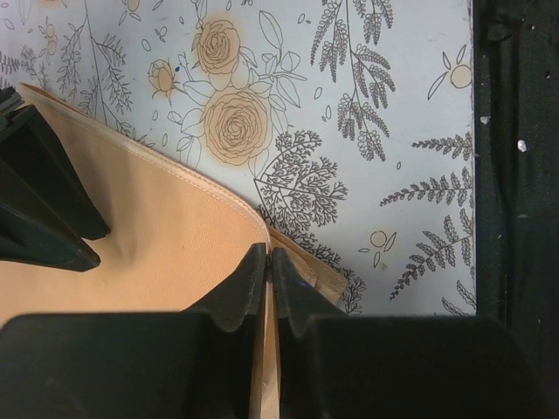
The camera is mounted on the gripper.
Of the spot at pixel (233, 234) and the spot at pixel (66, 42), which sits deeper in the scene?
the spot at pixel (66, 42)
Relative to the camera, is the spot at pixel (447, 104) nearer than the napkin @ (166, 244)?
yep
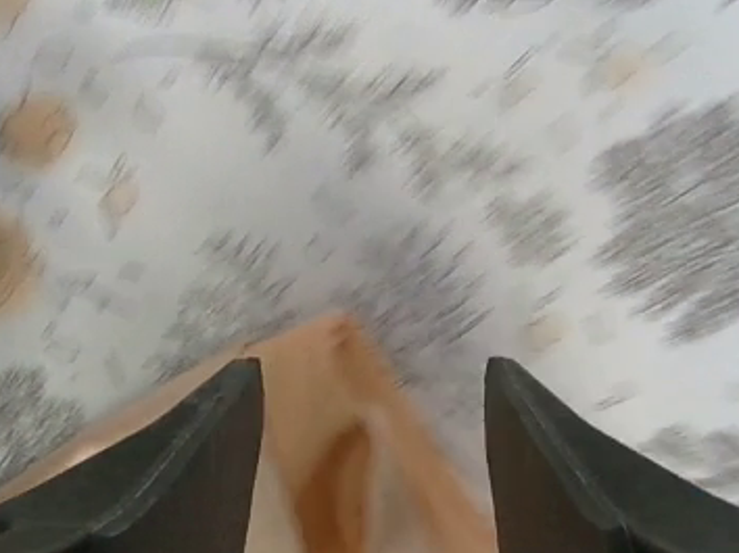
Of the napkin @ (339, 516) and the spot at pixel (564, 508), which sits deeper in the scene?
the napkin @ (339, 516)
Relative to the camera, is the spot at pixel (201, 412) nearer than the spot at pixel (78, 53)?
yep
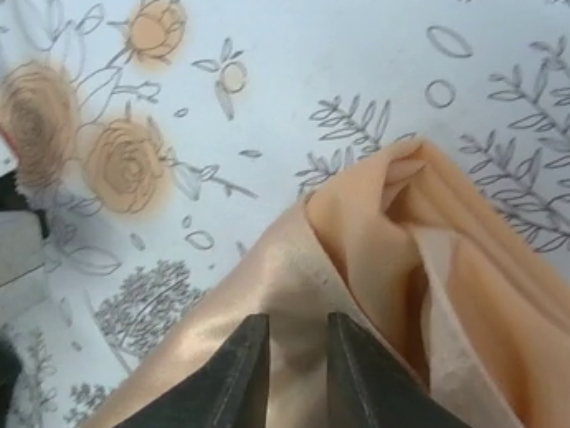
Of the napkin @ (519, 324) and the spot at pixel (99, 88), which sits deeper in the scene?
the spot at pixel (99, 88)
